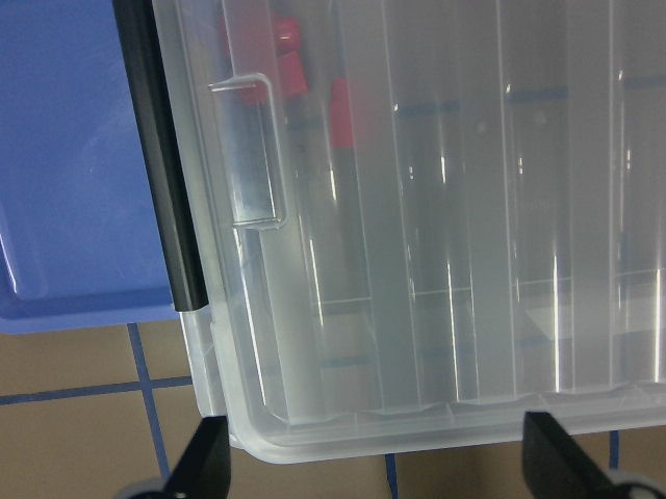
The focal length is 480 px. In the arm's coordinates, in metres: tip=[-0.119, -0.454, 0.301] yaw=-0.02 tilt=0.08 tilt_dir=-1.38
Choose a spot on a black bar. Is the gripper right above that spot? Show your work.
Black bar: at (135, 16)
Spot straight below the gripper: (345, 252)
Offset right in the picture ~ -0.109 m
Offset up in the picture ~ 0.161 m
Picture right, in the arm's axes = (cos(yaw), sin(yaw)) = (cos(-0.02), sin(-0.02)) = (1.000, -0.020)
Picture up, in the arm's axes = (-sin(yaw), cos(yaw)) = (0.020, 1.000)
Move = offset right * picture right + offset up * picture up = -0.109 * (1.000, -0.020) + 0.161 * (0.020, 1.000) = (-0.106, 0.163) m
New position = tip + move = (-0.119, -0.454) + (-0.106, 0.163) = (-0.225, -0.291) m
Length of the move = sqrt((-0.106)**2 + 0.163**2) = 0.194 m
Lined up (within 0.02 m)? 0.194 >= 0.02, so no
